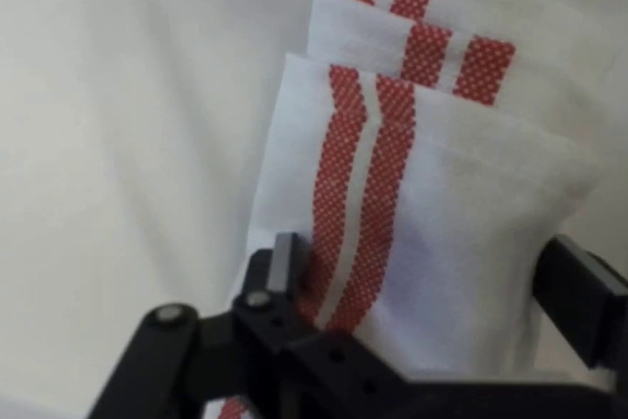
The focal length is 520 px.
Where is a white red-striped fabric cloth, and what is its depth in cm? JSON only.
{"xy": [429, 170], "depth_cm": 13.6}
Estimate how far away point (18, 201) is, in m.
0.196
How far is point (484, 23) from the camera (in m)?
0.135
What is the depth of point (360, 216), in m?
0.144
